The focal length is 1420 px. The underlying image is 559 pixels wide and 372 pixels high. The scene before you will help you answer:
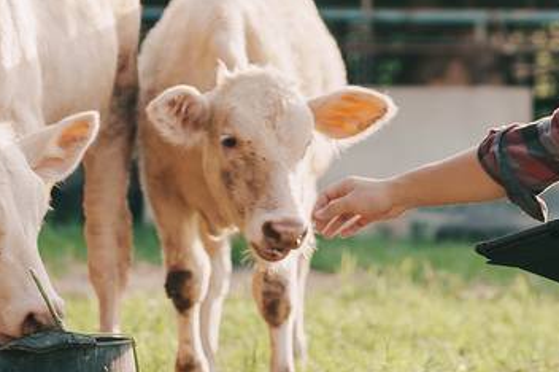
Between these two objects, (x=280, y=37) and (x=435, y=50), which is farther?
(x=435, y=50)

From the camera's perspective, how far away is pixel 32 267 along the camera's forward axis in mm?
4013

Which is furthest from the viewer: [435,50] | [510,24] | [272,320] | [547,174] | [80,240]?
[510,24]

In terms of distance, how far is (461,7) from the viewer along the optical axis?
55.0ft

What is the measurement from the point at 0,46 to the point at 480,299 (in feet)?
11.7

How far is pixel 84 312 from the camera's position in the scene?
7.07m

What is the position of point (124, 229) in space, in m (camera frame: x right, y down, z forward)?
(-0.70, 0.20, 6.46)

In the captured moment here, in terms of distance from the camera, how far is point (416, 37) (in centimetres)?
1483

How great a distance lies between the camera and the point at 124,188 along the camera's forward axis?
251 inches

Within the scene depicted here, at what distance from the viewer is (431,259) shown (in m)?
9.49

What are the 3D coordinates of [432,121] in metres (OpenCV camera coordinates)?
(1.33, -0.56, 12.36)

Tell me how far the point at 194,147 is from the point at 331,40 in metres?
2.00

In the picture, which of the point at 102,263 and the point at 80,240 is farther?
the point at 80,240

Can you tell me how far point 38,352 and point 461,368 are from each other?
2335 millimetres

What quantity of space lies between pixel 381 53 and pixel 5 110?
28.7 ft

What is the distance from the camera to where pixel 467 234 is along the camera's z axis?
11.4 m

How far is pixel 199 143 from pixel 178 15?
0.96 m

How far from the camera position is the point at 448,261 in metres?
9.42

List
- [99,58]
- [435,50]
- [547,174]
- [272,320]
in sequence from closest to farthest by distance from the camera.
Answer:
[547,174] → [272,320] → [99,58] → [435,50]

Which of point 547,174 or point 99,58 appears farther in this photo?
point 99,58

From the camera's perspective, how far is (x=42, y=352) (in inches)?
135

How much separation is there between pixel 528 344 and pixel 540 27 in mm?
11453

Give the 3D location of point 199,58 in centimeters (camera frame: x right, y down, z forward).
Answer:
(-31, -50, 556)
